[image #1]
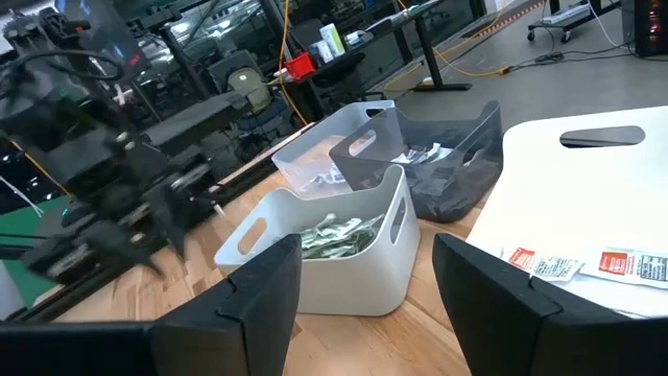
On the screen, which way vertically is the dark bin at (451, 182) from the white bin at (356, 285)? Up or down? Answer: up
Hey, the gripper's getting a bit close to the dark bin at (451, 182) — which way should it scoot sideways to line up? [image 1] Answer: right
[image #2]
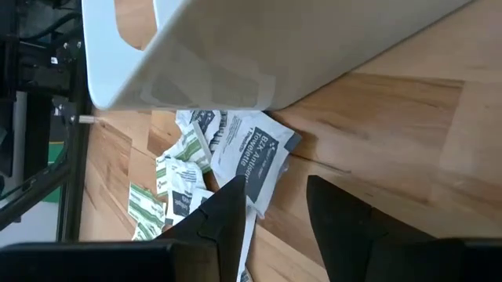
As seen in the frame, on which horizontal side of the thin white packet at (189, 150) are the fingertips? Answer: right
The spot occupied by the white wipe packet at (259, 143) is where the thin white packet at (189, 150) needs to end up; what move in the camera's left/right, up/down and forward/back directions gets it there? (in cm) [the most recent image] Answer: 5.1 cm right, 0.5 cm up and 5.3 cm back
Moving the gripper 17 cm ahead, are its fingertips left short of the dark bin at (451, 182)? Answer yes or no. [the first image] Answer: yes
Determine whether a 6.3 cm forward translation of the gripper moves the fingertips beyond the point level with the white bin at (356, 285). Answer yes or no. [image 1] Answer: no
